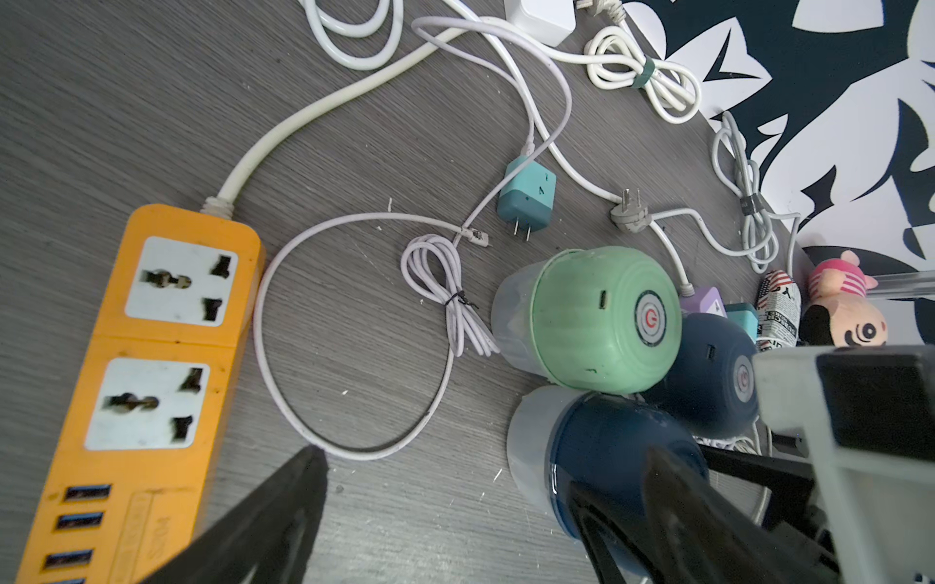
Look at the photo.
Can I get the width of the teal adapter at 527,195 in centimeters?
5.4 centimeters

